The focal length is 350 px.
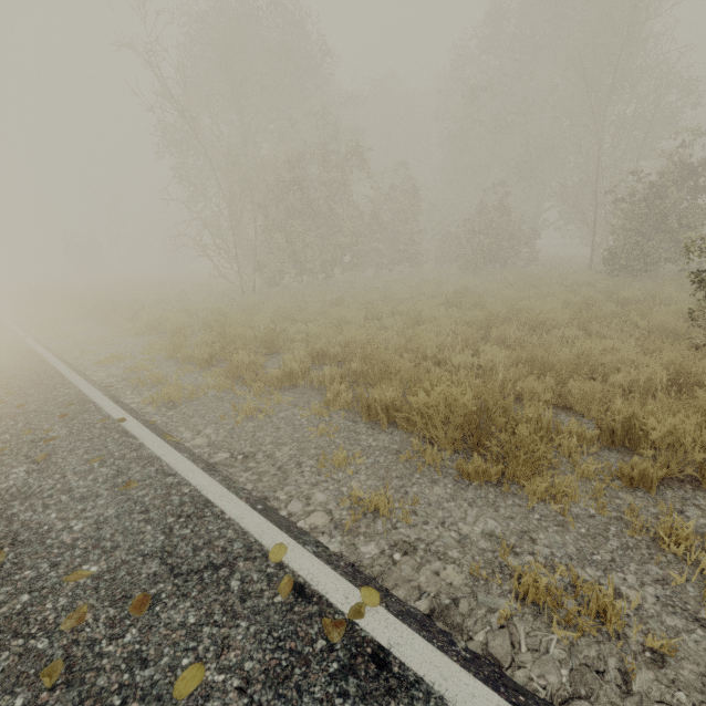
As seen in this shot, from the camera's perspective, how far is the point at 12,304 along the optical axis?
62.4ft

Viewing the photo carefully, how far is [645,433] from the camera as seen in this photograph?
11.0ft

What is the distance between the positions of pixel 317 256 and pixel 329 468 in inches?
573

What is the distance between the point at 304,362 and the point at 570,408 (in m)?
3.83

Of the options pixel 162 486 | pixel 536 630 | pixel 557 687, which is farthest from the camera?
pixel 162 486

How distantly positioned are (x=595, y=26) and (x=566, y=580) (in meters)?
19.9

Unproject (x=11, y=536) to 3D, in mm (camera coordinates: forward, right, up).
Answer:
(2552, -2459, -1318)

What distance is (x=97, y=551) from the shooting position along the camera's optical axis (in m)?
2.39

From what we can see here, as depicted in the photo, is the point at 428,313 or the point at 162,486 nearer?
the point at 162,486

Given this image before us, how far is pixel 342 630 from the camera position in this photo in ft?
6.00

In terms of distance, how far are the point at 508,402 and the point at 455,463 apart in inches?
30.8

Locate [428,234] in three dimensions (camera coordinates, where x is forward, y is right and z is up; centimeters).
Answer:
(2781, 596, 935)

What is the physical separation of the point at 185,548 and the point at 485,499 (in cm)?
231

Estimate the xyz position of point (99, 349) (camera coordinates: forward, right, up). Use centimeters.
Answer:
(870, -624, 10)

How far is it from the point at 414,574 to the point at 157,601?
1542 millimetres

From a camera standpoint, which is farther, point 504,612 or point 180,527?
point 180,527

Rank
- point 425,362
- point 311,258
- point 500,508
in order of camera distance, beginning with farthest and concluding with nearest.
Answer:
1. point 311,258
2. point 425,362
3. point 500,508

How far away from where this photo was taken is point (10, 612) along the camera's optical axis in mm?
1987

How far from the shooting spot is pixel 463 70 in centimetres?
2257

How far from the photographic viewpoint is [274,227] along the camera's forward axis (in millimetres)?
14679

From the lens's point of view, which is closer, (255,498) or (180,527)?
(180,527)

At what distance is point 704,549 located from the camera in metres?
2.38
